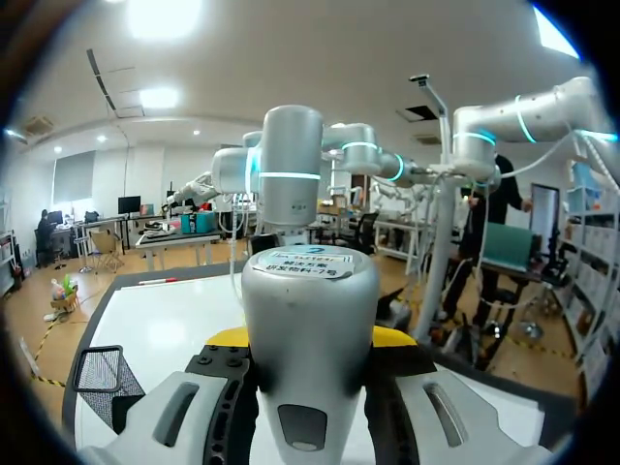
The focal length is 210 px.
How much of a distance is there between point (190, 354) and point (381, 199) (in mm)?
3709

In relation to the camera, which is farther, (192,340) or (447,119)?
(447,119)

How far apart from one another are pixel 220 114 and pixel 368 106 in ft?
8.671

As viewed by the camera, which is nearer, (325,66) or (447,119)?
(447,119)

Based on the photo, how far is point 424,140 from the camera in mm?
3697

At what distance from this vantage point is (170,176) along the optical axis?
12.487ft

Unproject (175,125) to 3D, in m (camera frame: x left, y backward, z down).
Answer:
(2.683, -2.817, -2.207)

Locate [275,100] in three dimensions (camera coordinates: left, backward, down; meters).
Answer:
(0.631, -2.692, -2.235)

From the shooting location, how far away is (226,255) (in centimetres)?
340.8

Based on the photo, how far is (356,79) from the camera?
200.7 centimetres

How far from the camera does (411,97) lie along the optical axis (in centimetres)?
215.8

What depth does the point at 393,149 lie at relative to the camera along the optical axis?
4.649 metres

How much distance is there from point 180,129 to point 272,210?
4445mm

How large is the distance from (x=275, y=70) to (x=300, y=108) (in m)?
2.517

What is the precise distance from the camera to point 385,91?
2178 millimetres

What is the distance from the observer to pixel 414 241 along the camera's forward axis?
284.2cm

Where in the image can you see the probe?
(308, 320)

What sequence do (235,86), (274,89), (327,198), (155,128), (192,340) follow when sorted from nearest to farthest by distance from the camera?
(192,340) → (235,86) → (274,89) → (155,128) → (327,198)
